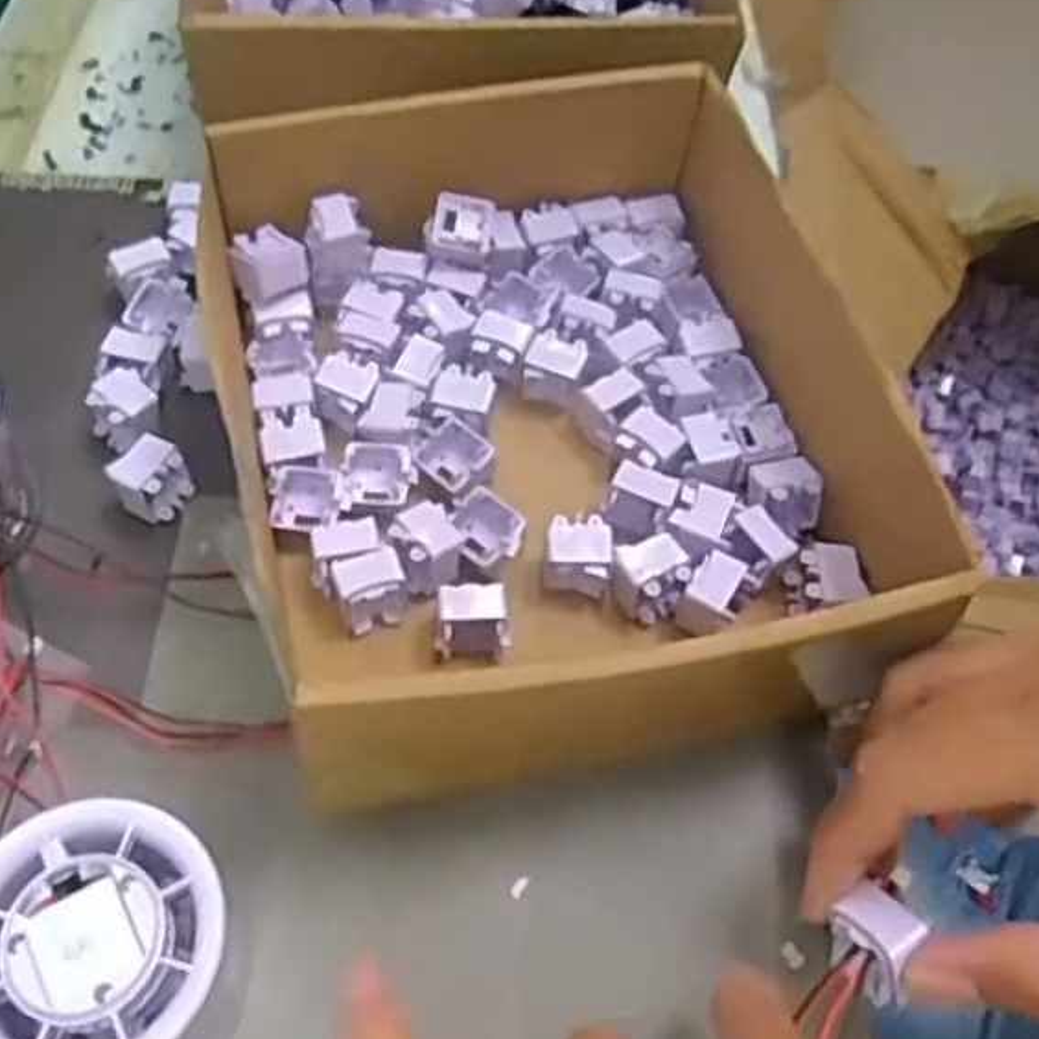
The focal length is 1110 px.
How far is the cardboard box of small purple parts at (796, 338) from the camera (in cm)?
34.3
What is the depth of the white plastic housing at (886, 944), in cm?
25.6
